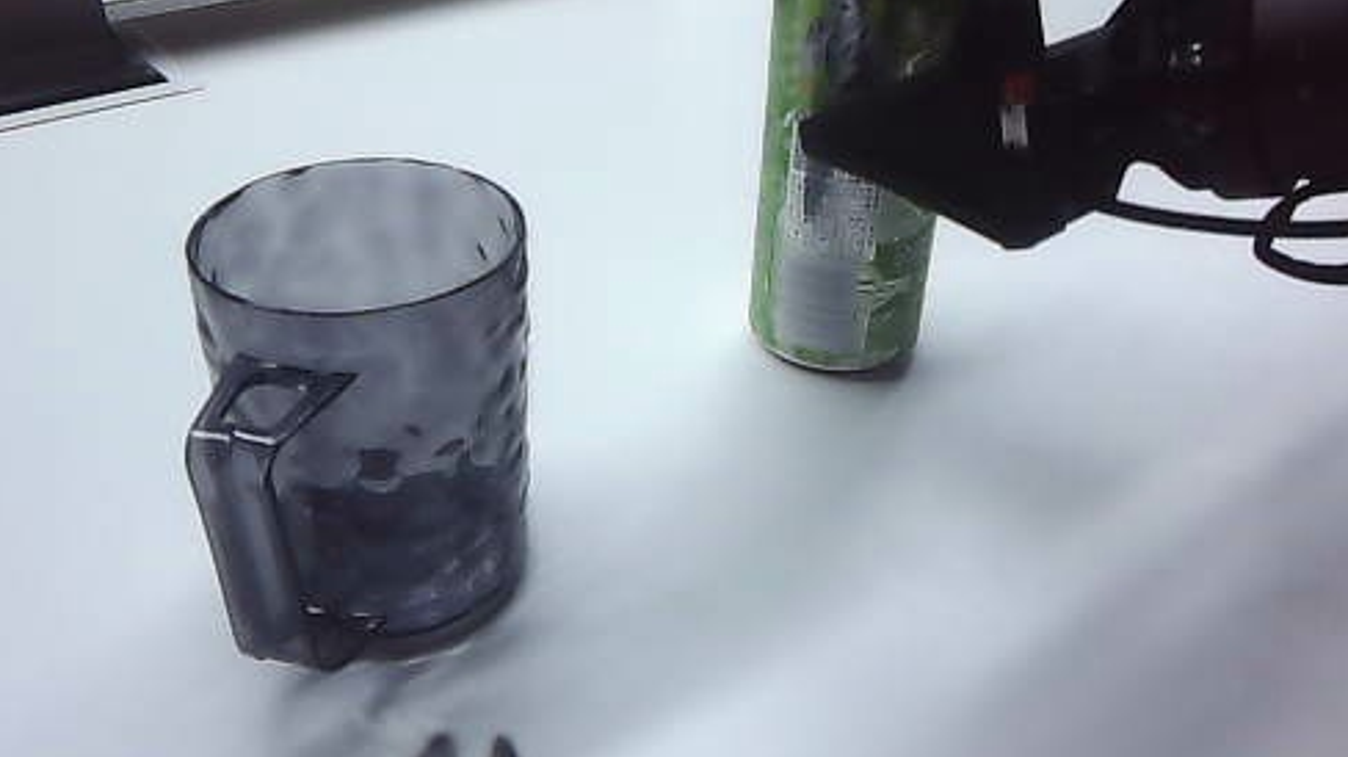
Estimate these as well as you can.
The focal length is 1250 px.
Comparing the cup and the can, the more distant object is the can.
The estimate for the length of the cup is 11.8 cm.
